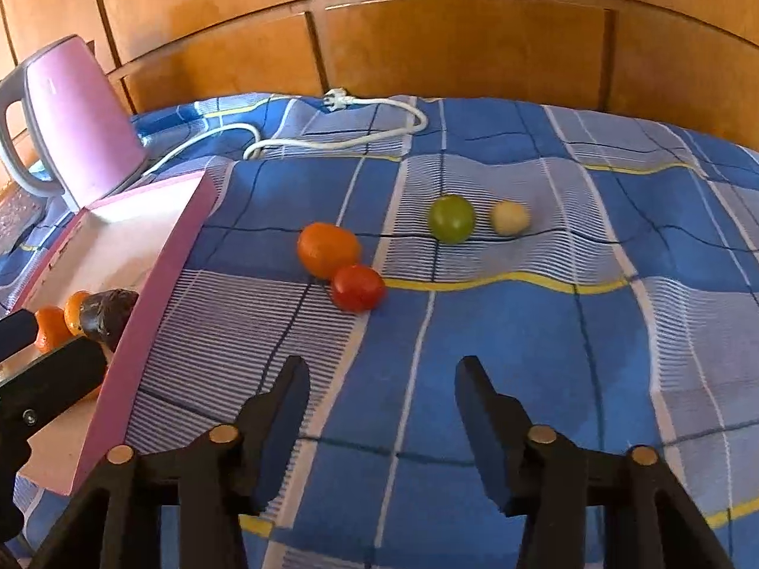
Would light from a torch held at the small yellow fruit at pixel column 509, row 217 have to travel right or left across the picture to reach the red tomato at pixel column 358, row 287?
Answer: left
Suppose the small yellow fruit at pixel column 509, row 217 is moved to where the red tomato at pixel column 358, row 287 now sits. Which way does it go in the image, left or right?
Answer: left
